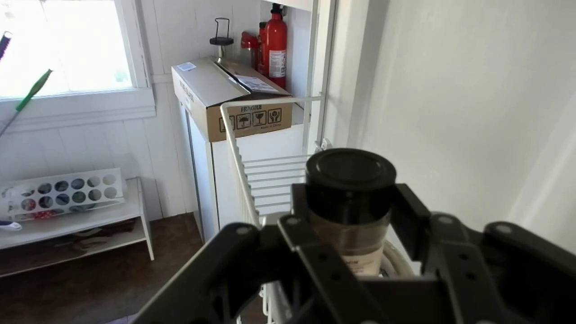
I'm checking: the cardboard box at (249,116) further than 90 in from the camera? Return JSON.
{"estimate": false}

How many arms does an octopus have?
An octopus has eight arms.

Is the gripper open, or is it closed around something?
Closed around a container

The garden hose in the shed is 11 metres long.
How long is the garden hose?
The garden hose is 11 metres long.

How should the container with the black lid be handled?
Keep it upright and grip it firmly without squeezing too hard.

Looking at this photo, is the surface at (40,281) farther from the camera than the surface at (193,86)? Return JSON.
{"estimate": true}

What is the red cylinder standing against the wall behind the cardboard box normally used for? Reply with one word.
Firefighting

